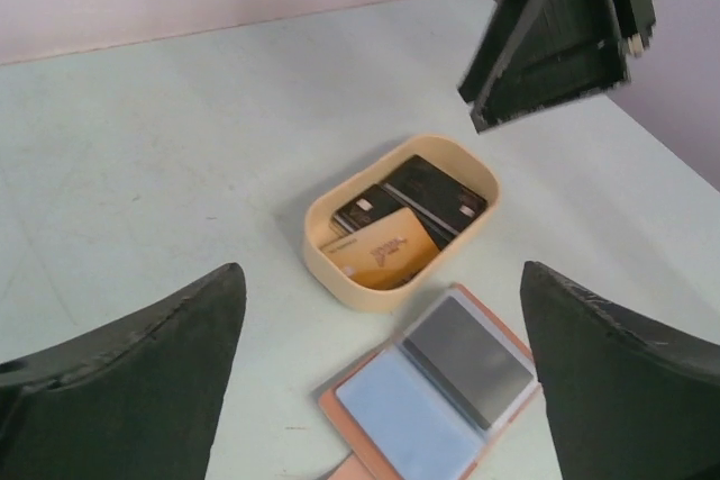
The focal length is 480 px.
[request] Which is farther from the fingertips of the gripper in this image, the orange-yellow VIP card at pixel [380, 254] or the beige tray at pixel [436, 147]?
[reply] The beige tray.
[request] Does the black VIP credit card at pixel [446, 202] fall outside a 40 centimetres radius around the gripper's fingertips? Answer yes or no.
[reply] No.
